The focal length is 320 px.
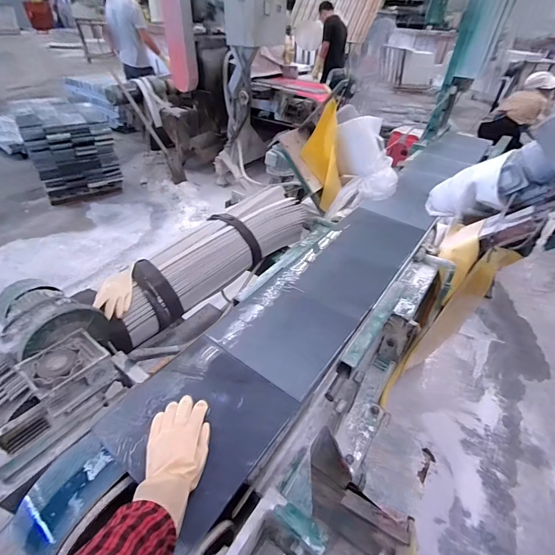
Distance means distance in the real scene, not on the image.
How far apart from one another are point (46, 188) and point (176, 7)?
145.6 cm

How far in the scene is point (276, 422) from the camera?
26.22 inches

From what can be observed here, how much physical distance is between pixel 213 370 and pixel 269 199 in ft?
2.804

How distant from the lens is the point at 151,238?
2.285 metres

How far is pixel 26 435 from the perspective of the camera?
0.667 m

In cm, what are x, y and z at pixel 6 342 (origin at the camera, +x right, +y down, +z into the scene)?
(-58.3, 14.1, 69.0)

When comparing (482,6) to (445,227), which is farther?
(482,6)

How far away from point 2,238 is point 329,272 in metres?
2.010

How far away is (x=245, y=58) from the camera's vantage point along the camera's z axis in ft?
7.554

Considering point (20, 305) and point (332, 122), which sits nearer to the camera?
point (20, 305)

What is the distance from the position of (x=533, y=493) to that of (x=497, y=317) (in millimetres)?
993

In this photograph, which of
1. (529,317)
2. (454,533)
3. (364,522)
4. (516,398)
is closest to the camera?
(364,522)

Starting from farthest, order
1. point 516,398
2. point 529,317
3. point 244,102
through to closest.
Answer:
1. point 244,102
2. point 529,317
3. point 516,398

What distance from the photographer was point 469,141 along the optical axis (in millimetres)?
2208

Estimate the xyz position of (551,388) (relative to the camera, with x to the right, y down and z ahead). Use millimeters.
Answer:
(1399, 569, 1636)

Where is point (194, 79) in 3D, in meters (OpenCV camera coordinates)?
(-0.617, -1.477, 2.388)

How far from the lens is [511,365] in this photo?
1.734 metres

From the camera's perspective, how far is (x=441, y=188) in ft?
4.418

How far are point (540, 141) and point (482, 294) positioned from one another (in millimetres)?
564

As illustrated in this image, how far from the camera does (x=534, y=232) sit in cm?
101.9

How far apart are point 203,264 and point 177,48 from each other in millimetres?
1932

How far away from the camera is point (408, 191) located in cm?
145.7

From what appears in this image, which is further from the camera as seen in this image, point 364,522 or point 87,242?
point 87,242
